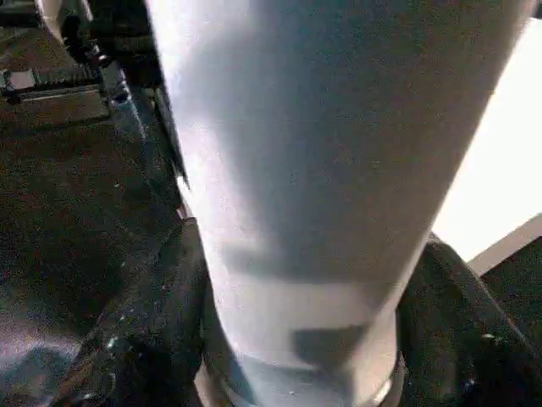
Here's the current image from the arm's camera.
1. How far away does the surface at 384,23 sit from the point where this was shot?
0.035 metres.
